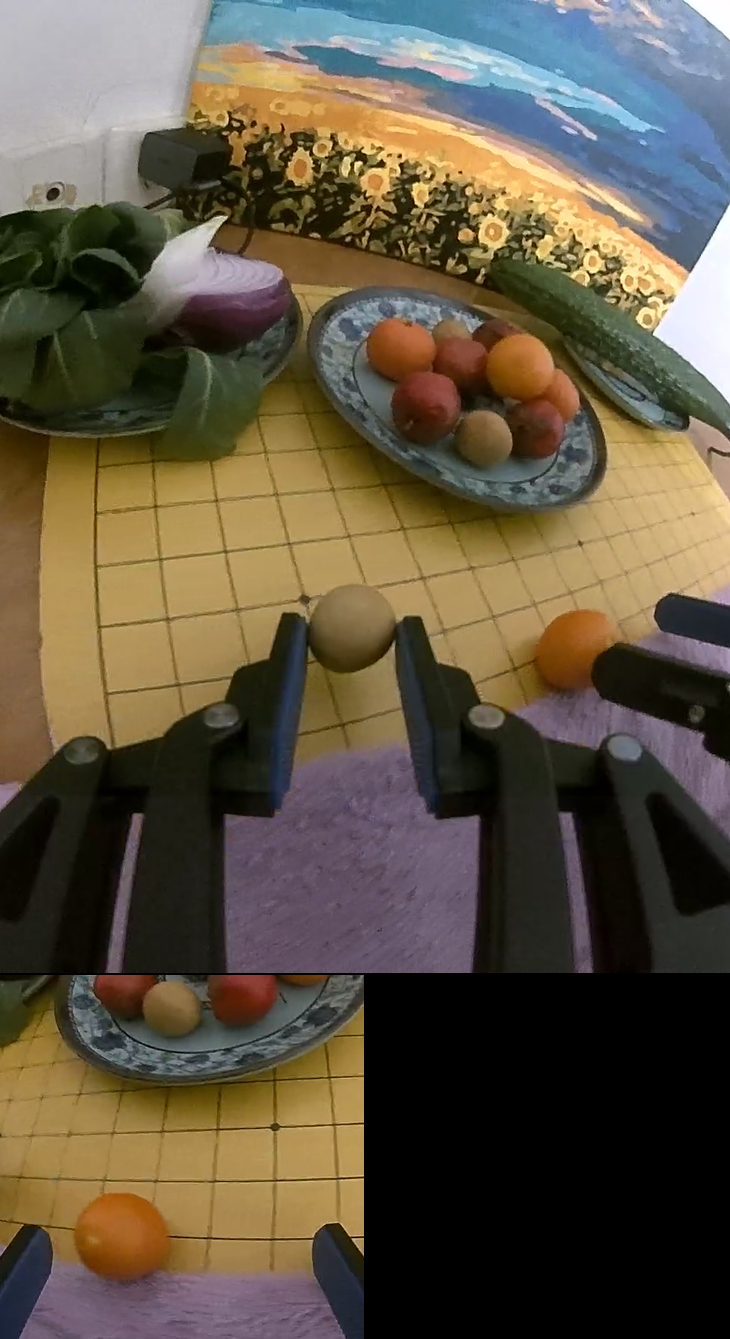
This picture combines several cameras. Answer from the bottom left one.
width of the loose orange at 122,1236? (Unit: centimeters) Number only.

3.2

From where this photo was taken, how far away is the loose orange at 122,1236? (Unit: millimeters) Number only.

120

